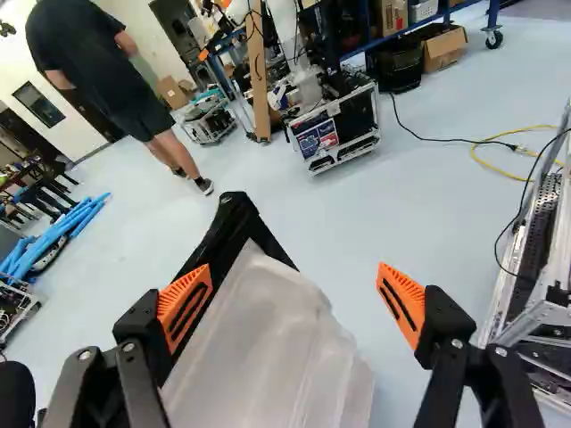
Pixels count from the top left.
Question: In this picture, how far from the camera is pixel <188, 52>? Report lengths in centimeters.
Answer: 560.1

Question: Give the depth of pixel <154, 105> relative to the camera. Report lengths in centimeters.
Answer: 165.3

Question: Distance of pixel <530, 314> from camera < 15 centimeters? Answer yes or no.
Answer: No

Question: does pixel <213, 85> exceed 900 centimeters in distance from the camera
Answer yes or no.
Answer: No

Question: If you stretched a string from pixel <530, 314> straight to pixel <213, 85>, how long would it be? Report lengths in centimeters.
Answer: 475.4

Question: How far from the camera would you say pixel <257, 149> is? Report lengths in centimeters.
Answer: 222.2

